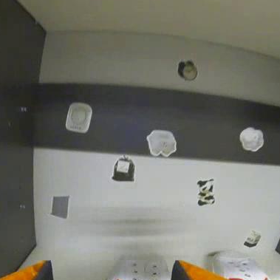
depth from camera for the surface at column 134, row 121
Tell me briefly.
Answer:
37.2 cm or so.
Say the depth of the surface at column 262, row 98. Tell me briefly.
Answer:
Somewhere near 38.5 cm.
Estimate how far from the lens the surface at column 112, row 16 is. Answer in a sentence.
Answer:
I'd say 30.7 cm.
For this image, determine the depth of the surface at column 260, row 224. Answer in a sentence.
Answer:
The surface at column 260, row 224 sits about 39.8 cm away.
